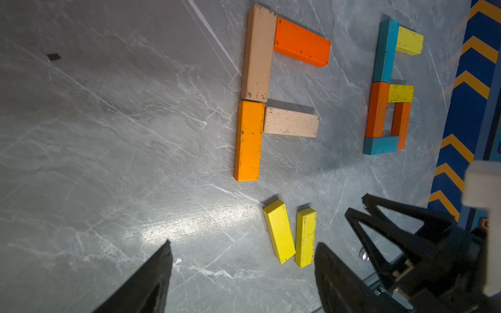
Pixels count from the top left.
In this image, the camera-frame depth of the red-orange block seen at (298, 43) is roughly 21.1 cm.
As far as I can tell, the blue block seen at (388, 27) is 28.3 cm from the camera.
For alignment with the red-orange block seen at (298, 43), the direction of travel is right.
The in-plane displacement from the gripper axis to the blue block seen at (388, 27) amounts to 23.3 cm right and 13.1 cm up.
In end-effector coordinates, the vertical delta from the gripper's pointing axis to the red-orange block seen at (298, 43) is 10.4 cm up.
